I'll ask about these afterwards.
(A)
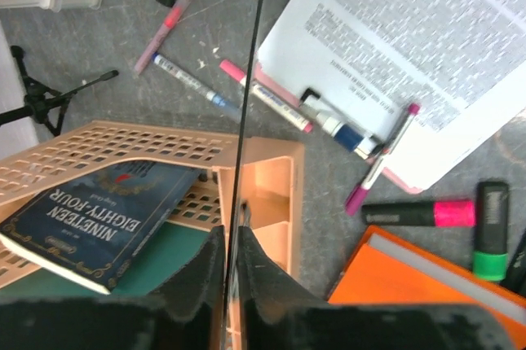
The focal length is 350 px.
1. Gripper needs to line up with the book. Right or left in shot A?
right
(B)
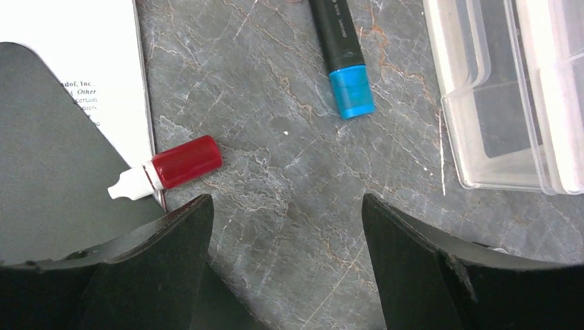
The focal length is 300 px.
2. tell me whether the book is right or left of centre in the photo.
left
